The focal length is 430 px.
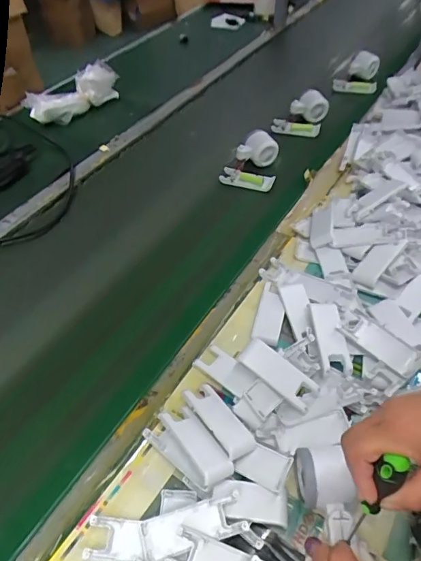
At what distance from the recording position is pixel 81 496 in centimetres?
47.7

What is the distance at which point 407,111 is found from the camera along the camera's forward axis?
2.910 feet

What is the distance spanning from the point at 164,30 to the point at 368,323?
106.2 cm

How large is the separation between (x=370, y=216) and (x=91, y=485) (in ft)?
1.804

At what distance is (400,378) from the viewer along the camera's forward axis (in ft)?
1.747

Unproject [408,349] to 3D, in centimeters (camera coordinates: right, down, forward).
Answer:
(25.1, 8.8, 54.4)

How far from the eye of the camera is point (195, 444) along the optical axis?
1.563ft

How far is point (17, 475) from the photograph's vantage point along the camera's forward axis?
21.44 inches

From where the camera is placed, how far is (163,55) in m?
1.273

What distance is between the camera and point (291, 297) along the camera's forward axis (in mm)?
619

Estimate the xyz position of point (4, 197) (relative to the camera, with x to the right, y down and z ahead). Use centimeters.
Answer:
(-38.9, -15.6, 80.8)

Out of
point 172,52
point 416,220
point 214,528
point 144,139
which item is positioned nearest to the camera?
point 214,528

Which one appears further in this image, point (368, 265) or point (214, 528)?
point (368, 265)

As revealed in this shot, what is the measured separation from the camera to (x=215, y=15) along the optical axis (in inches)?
49.10

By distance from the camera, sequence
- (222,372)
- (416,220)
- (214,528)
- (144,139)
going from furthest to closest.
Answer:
(144,139) > (416,220) > (222,372) > (214,528)

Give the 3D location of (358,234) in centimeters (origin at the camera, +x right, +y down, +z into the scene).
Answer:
(23.3, -7.2, 67.3)

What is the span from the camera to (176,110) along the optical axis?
3.249 feet

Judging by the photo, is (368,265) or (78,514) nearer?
(78,514)

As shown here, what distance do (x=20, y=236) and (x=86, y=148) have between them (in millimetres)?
266

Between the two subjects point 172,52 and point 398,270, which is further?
point 172,52

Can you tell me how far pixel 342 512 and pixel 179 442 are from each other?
0.181 metres

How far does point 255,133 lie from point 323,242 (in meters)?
0.290

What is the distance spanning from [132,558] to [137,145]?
30.17 inches
